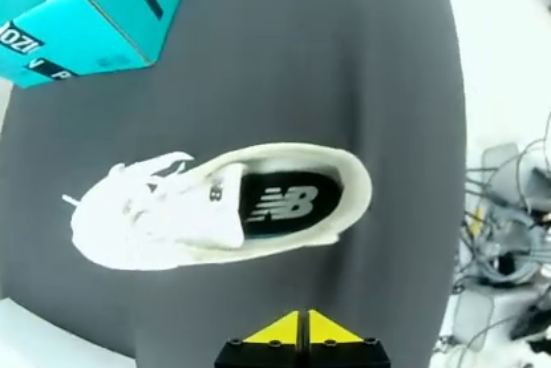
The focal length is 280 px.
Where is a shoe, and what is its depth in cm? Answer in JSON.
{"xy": [211, 209], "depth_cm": 17.2}
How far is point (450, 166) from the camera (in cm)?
29.4
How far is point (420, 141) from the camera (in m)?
0.290
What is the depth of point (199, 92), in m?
0.269
